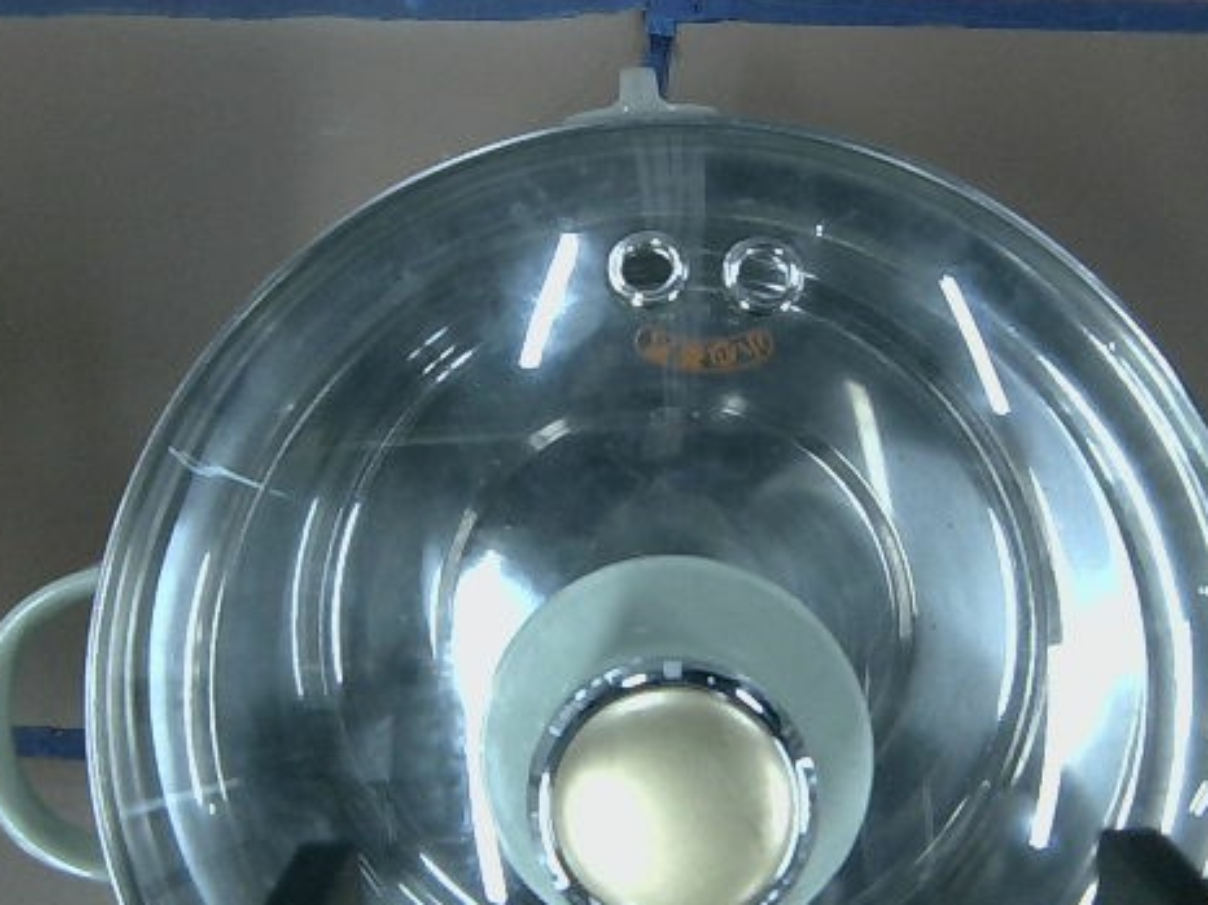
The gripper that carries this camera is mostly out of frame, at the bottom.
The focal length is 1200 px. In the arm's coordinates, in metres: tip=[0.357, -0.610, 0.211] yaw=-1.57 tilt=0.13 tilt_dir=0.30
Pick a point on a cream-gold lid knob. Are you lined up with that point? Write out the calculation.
Cream-gold lid knob: pixel (675, 810)
Spot straight below the gripper: (716, 815)
Error right in the image ≈ -0.007 m
Error up in the image ≈ 0.000 m
Image right, in the arm's axes = (cos(yaw), sin(yaw)) = (cos(-1.57), sin(-1.57)) = (0.001, -1.000)
Image up, in the arm's axes = (-sin(yaw), cos(yaw)) = (1.000, 0.001)
Move = error right × image right + error up × image up = -0.007 × (0.001, -1.000) + 0.000 × (1.000, 0.001) = (0.000, 0.007) m
Target = tip + move = (0.357, -0.610) + (0.000, 0.007) = (0.357, -0.603) m
Length of the move = √(0.000² + 0.007²) = 0.007 m
Lined up (within 0.02 m)? 0.007 < 0.02, so yes
